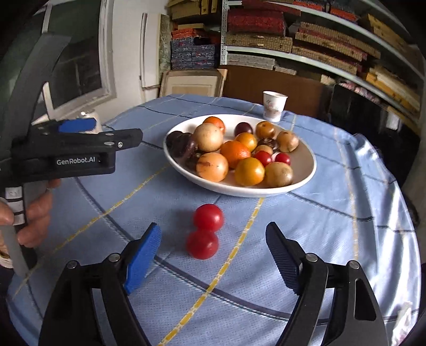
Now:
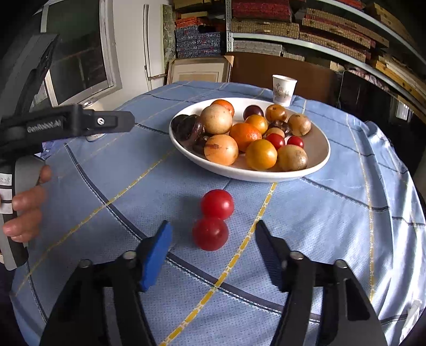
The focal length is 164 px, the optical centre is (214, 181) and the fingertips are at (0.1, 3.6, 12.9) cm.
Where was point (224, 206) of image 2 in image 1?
[215, 220]
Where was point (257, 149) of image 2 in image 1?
[246, 167]
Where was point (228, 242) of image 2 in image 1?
[219, 251]
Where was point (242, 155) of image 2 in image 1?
[232, 172]
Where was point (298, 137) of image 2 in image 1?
[285, 154]
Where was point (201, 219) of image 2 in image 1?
[194, 231]
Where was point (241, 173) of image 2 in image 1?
[231, 189]
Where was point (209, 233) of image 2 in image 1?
[200, 243]
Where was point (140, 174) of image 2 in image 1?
[135, 187]
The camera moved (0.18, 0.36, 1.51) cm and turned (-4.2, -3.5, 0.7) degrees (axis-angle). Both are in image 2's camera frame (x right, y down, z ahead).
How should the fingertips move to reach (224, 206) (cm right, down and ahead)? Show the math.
Same point in image 1: (215, 220)
Lens distortion: small
Without the rotation = (215, 220) rotated by (4.2, 3.5, -0.7) degrees = (225, 207)
Shift in x = 225 - 224 = 1 px, too small to triangulate
Depth: about 14.6 cm
Right of the camera = (x - centre x) * depth / focal length = (224 - 214) * 14.6 / 164 = 0.9 cm
Down from the camera = (y - centre y) * depth / focal length = (206 - 181) * 14.6 / 164 = 2.2 cm
From the fingertips = (right, down, depth) - fingertips = (0.9, 2.2, 14.6) - (0.1, 3.6, 12.9) = (0.8, -1.4, 1.7) cm
Between the fingers? no
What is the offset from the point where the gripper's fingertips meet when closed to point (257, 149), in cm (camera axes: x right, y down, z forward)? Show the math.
Same point in image 1: (246, 167)
Lens distortion: small
Without the rotation = (246, 167) rotated by (4.2, 3.5, -0.7) degrees = (257, 154)
Shift in y = 154 - 149 = 5 px, too small to triangulate
Depth: about 17.7 cm
Right of the camera: about 4.9 cm
Down from the camera: about -3.6 cm
From the fingertips = (right, down, depth) - fingertips = (4.9, -3.6, 17.7) - (0.1, 3.6, 12.9) = (4.8, -7.2, 4.8) cm
Between the fingers? no
